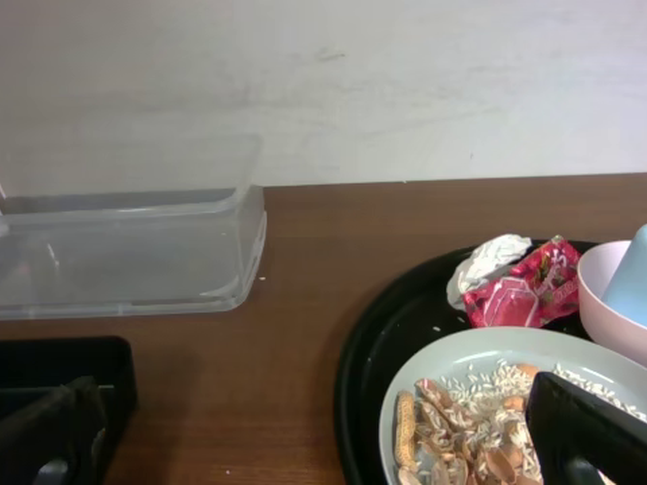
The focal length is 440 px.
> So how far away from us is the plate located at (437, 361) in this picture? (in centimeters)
Somewhere near 30.5 centimeters.
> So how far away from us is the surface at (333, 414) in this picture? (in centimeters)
Somewhere near 27.6 centimeters.
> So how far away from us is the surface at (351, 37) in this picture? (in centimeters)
Somewhere near 52.0 centimeters.
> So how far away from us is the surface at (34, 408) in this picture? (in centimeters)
Somewhere near 7.6 centimeters.
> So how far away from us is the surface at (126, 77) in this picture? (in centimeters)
Somewhere near 55.8 centimeters.
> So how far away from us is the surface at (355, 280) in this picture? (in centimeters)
Somewhere near 41.9 centimeters.
